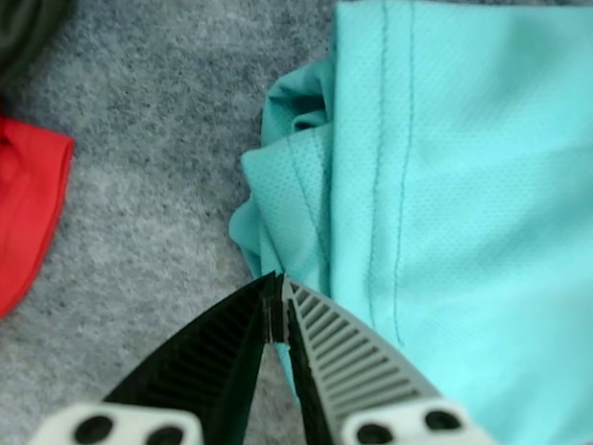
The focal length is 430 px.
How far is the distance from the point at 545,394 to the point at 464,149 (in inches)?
4.42

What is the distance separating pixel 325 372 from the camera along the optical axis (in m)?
0.091

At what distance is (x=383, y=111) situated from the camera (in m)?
0.124

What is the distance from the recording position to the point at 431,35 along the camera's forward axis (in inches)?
4.75

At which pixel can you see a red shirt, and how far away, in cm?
(21,212), 14.6 cm

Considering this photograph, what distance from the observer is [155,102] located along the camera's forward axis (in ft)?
0.458

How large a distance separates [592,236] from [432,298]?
57 mm

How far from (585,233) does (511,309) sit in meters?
0.036

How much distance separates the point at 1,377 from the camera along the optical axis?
18.2cm

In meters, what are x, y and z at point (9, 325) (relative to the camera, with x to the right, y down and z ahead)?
(-0.114, 0.041, 0.173)

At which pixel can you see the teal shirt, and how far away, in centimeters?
(453,183), 13.6 centimeters

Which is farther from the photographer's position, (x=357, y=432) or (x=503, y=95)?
(x=503, y=95)

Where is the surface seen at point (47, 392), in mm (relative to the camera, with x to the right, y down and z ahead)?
(-106, 72, 185)

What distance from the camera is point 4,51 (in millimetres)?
118

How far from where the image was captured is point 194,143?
0.144m

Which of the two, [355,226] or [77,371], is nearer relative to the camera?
[355,226]

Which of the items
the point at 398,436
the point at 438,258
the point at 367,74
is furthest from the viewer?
the point at 438,258

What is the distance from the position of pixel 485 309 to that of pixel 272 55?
114mm

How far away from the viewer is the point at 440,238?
143 millimetres
